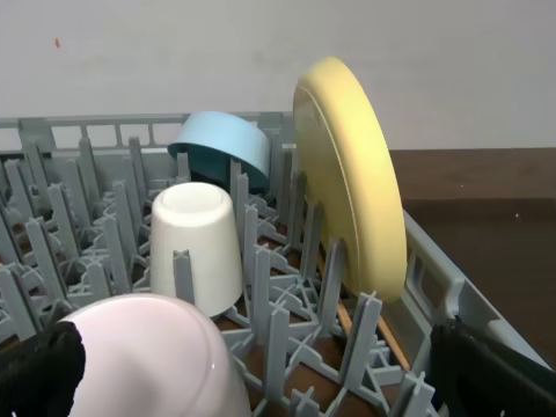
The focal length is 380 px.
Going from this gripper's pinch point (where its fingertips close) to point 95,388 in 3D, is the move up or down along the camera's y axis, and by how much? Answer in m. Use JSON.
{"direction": "down", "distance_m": 0.043}

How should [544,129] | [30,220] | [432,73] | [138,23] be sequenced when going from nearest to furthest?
[30,220]
[138,23]
[432,73]
[544,129]

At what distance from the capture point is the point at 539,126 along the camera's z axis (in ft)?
2.250

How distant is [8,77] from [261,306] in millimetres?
506

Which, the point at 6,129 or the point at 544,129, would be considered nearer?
the point at 6,129

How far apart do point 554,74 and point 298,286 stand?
1.978 feet

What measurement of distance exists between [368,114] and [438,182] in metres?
0.374

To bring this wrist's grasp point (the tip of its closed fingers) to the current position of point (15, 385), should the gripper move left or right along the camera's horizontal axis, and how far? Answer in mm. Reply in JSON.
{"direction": "left", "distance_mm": 43}

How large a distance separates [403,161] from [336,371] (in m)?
0.415

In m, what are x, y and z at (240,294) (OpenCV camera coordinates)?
(-0.031, 0.071, 0.307)

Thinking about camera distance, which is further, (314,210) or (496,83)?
(496,83)

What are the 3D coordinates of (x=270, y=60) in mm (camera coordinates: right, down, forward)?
(-12, -217, 554)

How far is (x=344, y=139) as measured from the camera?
21.5 centimetres

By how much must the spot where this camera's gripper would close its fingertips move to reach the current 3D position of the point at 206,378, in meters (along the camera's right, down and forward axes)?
(-0.024, 0.041, 0.068)

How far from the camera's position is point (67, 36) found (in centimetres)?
49.3

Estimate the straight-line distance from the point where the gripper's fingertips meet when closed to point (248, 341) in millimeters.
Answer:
199

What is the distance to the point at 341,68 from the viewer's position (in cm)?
24.0

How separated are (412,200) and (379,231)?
305mm

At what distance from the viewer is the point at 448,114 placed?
2.119 feet

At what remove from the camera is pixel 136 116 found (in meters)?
0.446

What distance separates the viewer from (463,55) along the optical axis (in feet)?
1.957

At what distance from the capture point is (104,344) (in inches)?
6.78

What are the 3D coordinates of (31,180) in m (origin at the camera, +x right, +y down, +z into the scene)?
(-0.302, -0.035, 0.440)

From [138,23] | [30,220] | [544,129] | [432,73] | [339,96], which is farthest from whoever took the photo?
[544,129]

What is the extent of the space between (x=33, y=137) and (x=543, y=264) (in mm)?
578

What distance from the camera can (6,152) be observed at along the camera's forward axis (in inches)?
16.88

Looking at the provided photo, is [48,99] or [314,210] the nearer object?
[314,210]
